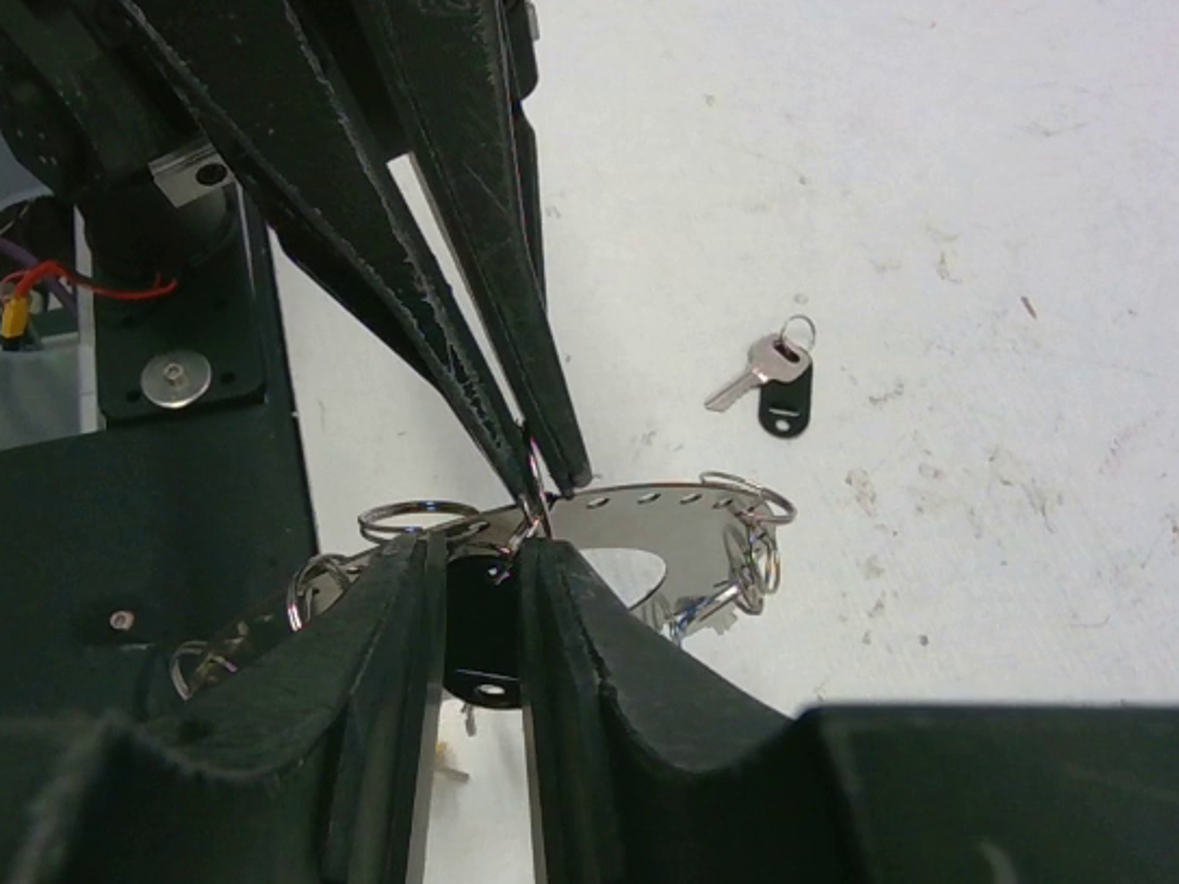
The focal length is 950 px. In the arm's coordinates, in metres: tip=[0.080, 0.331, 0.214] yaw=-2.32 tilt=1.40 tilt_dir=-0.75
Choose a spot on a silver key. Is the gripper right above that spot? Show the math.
Silver key: pixel (776, 356)
Where the gripper would land: (480, 587)
Gap right in the image: about 0.132 m
Gap up in the image: about 0.186 m
Image right, in the arm's axes = (cos(yaw), sin(yaw)) = (cos(-2.32), sin(-2.32)) = (-0.681, -0.732)
Image up, in the arm's axes = (-sin(yaw), cos(yaw)) = (0.732, -0.681)
Move = gap right * image right + gap up * image up = 0.132 * (-0.681, -0.732) + 0.186 * (0.732, -0.681) = (0.046, -0.223) m
New position = tip + move = (0.080, 0.331) + (0.046, -0.223) = (0.126, 0.108) m
Length of the move = sqrt(0.046^2 + (-0.223)^2) = 0.228 m
Lined up (within 0.02 m)? 0.228 >= 0.02, so no
